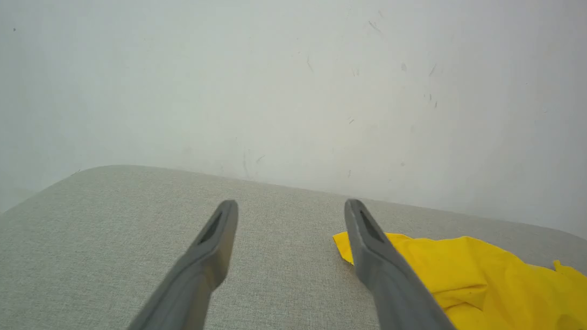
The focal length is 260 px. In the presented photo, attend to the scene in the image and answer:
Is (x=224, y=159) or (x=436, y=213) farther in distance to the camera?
(x=224, y=159)

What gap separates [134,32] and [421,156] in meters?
0.689

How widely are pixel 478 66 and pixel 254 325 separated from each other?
25.16 inches

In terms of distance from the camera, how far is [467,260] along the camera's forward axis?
0.250 meters

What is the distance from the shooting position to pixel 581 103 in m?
0.571

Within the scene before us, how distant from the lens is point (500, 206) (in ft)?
2.241

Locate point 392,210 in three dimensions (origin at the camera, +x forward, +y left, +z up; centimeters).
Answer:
(46.6, -17.5, -8.1)

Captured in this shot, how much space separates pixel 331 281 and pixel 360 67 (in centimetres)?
44.5

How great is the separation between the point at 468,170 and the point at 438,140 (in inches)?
4.78

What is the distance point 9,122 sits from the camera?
0.629 meters

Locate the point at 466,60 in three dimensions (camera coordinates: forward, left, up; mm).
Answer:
(545, -364, 221)

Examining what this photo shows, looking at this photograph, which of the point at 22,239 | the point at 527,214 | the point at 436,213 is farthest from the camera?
the point at 527,214

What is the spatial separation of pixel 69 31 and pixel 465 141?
906mm

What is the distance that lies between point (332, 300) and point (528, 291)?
0.183 meters

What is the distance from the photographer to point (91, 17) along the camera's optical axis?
0.536 meters

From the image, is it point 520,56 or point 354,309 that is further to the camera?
point 520,56

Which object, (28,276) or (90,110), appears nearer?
(28,276)

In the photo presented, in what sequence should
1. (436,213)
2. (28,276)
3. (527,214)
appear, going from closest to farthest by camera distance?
(28,276) < (436,213) < (527,214)

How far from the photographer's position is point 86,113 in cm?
61.8

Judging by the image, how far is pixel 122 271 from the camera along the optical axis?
0.866ft

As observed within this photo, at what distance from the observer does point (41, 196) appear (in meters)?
0.387

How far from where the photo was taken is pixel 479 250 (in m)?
0.267

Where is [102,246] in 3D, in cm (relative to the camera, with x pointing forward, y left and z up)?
(29.2, 21.2, -9.1)
